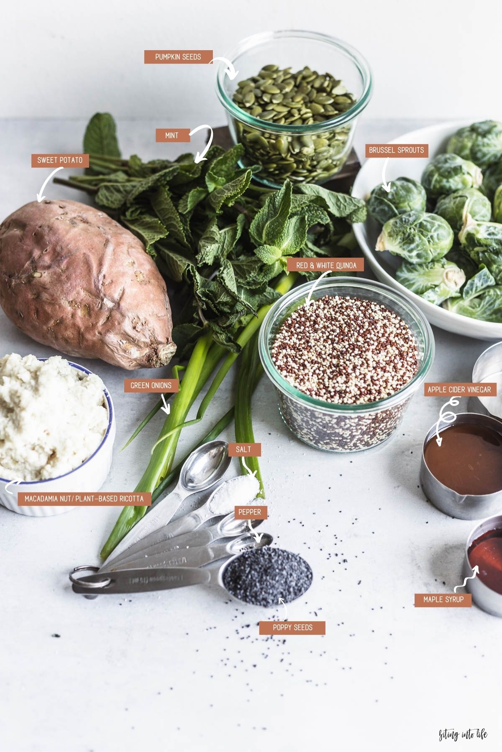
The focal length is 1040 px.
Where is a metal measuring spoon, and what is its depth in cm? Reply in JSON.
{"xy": [147, 578], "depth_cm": 57.5}
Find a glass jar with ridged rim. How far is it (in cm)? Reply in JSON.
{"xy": [344, 416], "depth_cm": 60.3}
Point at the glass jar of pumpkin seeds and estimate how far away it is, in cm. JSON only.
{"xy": [294, 103], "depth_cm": 69.3}
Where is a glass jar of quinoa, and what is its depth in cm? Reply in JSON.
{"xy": [345, 361], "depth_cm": 62.2}
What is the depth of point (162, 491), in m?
0.628
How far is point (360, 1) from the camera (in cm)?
73.9
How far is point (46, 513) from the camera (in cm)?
61.0
